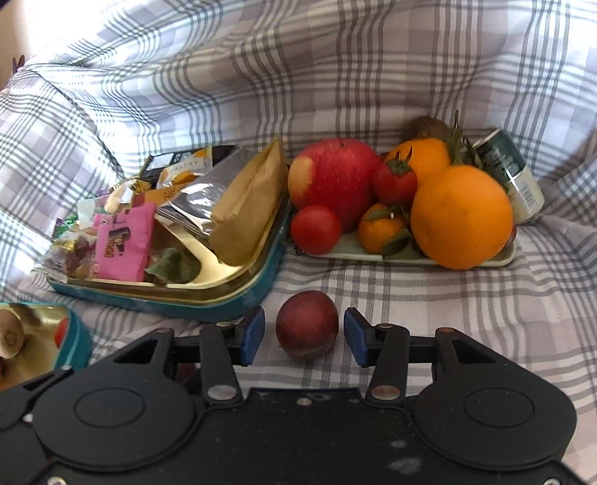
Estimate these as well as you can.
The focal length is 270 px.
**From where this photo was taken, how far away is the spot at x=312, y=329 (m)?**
approximately 0.139 m

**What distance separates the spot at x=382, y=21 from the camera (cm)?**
approximately 18.4 cm

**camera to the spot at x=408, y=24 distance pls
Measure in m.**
approximately 0.184 m

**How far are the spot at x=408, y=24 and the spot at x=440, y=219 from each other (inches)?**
approximately 7.6 in

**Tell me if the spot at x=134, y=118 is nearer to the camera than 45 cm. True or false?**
true

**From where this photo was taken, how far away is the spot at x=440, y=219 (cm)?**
approximately 15.2 cm

